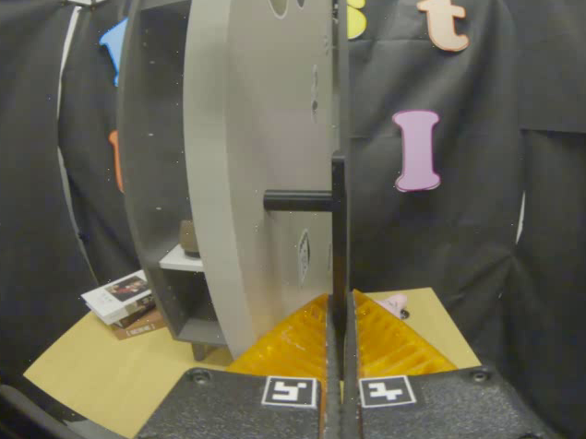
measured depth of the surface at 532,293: 0.814 m.
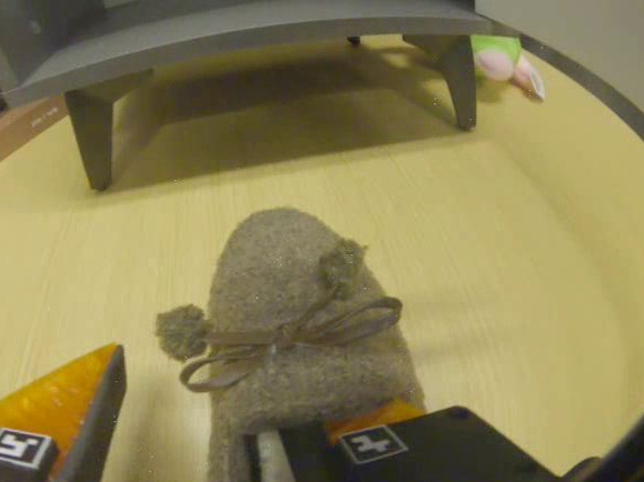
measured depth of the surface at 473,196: 0.266 m.
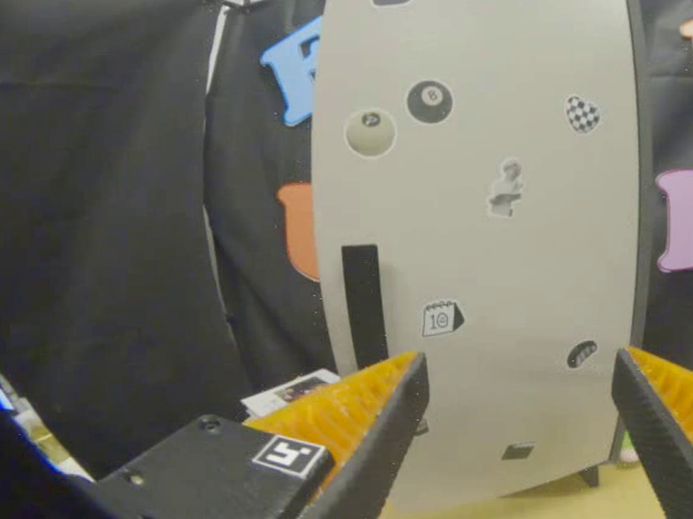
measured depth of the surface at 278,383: 1.236 m.
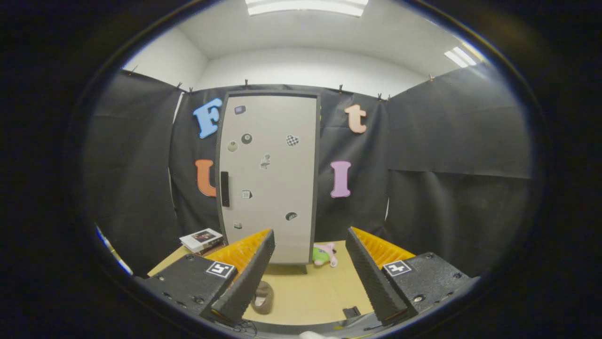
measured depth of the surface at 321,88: 1.131 m.
